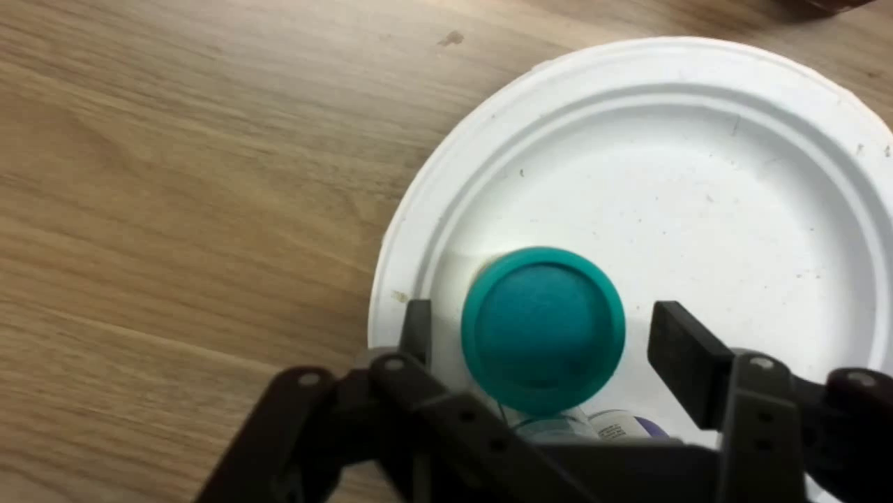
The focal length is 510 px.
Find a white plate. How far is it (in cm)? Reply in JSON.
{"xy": [671, 156], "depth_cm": 20.0}
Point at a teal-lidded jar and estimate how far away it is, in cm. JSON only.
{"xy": [544, 325], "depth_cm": 17.3}
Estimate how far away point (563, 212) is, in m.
0.203
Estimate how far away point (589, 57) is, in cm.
17.7
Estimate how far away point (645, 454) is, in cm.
9.3
